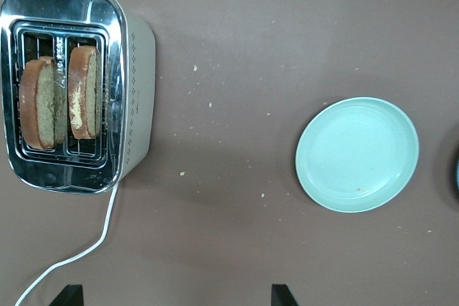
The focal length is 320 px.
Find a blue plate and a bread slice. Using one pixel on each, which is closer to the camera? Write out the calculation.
Blue plate: at (357, 150), depth ≈ 54.0 cm
Bread slice: at (83, 68), depth ≈ 33.2 cm
Depths: 33.2 < 54.0
Answer: bread slice
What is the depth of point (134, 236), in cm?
62.2
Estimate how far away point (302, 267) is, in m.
0.61
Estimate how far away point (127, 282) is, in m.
0.65
